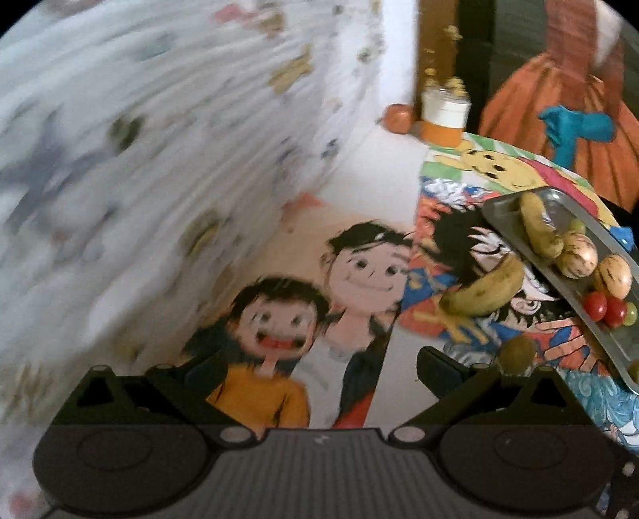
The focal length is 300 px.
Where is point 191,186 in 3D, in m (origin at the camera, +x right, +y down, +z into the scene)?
(-0.066, -0.046, 0.135)

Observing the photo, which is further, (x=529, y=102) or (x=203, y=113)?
(x=529, y=102)

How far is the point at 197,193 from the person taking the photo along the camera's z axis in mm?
141

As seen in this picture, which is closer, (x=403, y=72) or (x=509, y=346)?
(x=509, y=346)

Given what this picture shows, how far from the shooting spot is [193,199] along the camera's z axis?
139 mm

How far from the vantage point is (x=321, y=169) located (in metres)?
0.292

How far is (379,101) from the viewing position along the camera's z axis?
495 mm

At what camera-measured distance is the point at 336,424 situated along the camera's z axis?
161mm

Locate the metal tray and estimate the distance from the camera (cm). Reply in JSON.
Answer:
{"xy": [575, 308], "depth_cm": 19.6}

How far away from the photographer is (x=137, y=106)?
8.9 centimetres

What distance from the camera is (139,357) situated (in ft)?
0.434

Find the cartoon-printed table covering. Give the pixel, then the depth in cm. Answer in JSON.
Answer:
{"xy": [360, 275], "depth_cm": 24.8}

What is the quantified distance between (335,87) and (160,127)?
22.6cm

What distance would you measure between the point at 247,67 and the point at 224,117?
0.117 ft

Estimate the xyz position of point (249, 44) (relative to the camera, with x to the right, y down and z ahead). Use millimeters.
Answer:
(-42, -134, 128)

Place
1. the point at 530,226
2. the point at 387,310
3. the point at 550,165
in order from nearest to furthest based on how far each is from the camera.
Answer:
1. the point at 387,310
2. the point at 530,226
3. the point at 550,165

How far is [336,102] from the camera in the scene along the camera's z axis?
27.5 centimetres

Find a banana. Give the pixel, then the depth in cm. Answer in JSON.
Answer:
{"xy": [485, 292], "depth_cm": 19.5}

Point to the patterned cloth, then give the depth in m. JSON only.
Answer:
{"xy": [160, 159], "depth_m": 0.111}

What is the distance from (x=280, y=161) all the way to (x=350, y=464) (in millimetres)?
207

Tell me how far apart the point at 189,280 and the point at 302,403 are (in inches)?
3.90

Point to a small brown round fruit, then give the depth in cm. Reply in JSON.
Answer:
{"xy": [517, 353], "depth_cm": 16.6}
